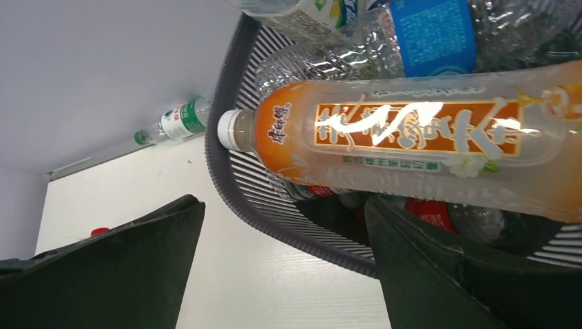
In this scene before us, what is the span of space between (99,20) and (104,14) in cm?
1.5

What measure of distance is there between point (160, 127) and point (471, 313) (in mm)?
644

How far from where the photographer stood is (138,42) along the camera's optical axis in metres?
0.450

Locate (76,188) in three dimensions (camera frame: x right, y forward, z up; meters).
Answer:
(-0.561, 0.775, -0.068)

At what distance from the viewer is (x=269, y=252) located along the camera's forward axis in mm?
490

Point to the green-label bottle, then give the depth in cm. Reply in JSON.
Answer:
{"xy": [175, 121], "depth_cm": 59.1}

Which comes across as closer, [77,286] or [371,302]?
[77,286]

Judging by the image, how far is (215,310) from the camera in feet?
1.647

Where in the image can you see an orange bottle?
[412,148]

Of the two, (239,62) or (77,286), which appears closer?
(77,286)

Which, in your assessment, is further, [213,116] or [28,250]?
[28,250]

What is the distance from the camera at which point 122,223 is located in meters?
0.662

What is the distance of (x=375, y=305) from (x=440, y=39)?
35.7cm

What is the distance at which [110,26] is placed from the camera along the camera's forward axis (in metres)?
0.417

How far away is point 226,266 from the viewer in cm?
51.6

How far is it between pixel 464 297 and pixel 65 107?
722 mm

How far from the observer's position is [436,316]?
0.079 m

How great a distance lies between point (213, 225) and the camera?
55.2cm

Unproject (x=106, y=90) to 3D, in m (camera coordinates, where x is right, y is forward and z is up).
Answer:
(-0.341, 0.548, 0.137)
